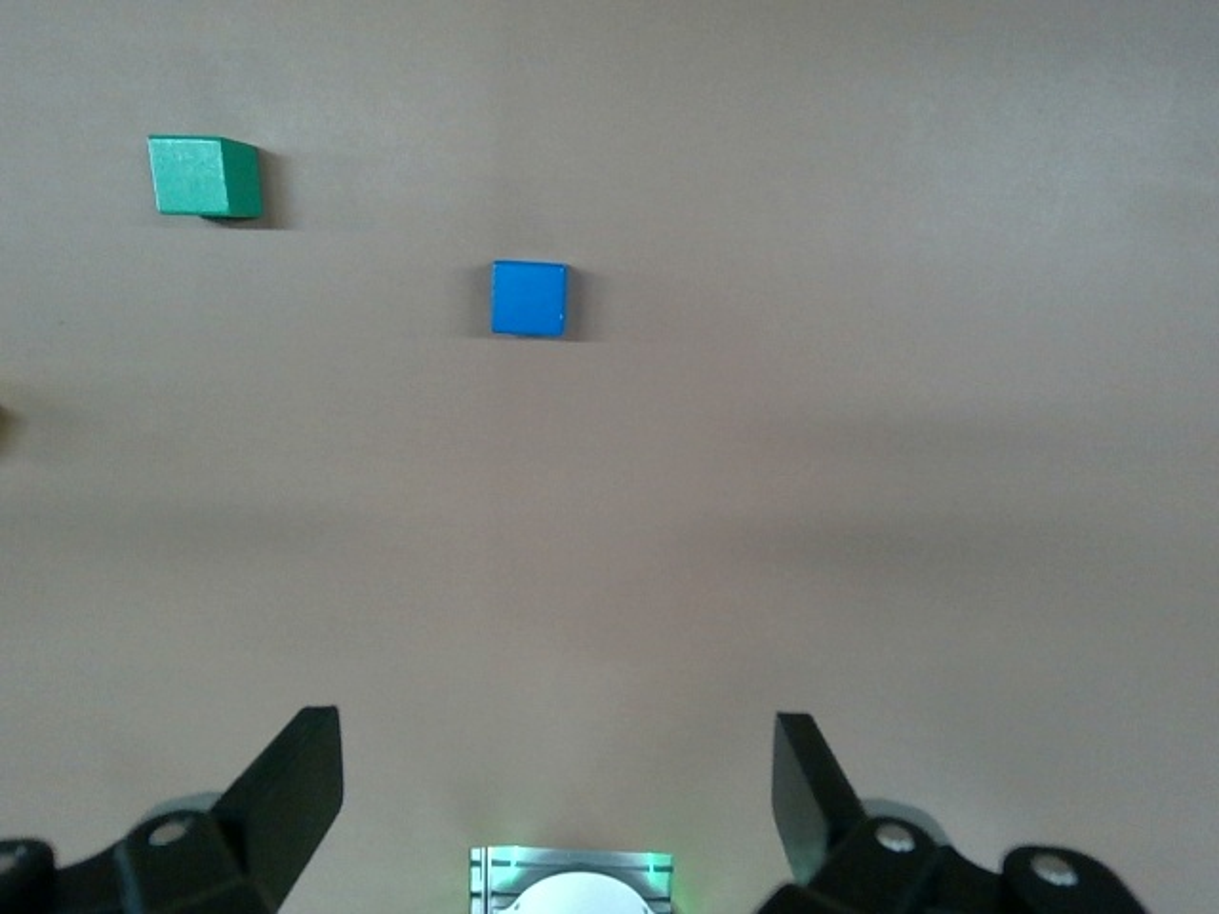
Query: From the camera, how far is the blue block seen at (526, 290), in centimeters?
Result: ~51.4 cm.
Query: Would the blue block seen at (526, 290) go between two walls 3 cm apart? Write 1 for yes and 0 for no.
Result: 0
